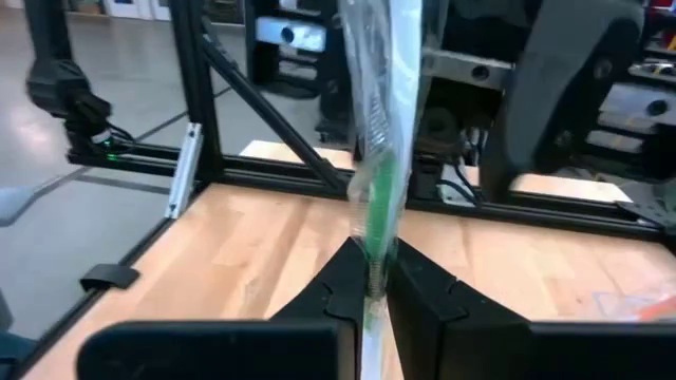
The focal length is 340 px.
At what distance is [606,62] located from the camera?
10.1cm

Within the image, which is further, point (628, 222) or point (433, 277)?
point (628, 222)

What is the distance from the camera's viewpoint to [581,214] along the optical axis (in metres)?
0.530

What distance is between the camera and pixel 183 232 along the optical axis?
0.472 metres

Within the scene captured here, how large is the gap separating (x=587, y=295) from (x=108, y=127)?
78.0cm

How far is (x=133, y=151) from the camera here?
62.8cm

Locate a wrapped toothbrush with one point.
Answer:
(382,137)

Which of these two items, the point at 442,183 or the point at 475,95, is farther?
the point at 442,183

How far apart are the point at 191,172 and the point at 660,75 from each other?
535mm

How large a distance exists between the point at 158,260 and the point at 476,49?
0.429 meters

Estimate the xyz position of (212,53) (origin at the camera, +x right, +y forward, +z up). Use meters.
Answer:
(-0.176, 0.471, 0.192)

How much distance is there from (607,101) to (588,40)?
35mm

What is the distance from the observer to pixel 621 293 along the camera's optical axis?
416 mm

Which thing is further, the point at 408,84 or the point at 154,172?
the point at 154,172

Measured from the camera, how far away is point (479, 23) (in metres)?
0.124

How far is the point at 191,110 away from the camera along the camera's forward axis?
20.47 inches

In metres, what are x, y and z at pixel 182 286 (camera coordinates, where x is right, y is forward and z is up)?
(-0.181, 0.390, -0.109)

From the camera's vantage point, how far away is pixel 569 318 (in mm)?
382
